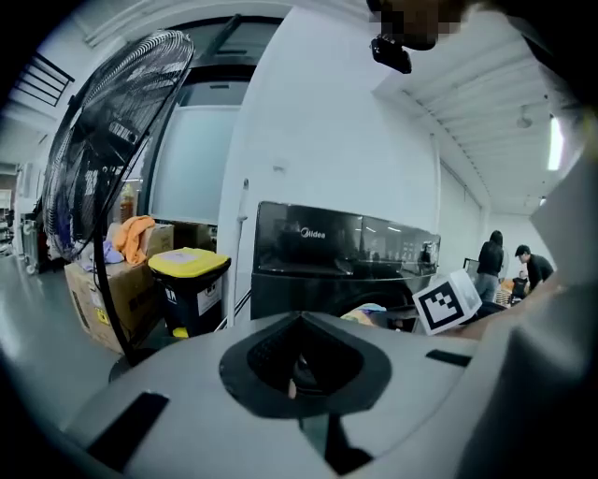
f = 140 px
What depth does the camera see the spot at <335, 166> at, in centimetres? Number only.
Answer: 102.0
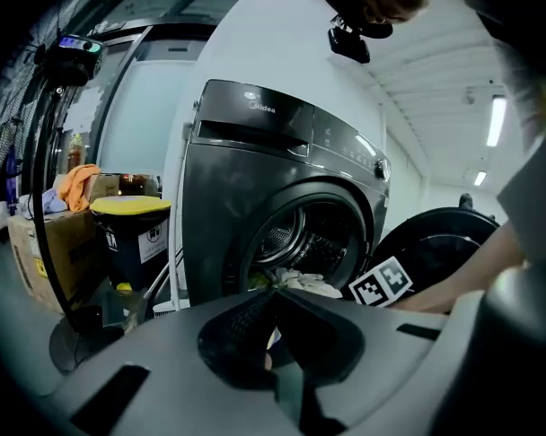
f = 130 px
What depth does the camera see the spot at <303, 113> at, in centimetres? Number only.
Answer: 21.7
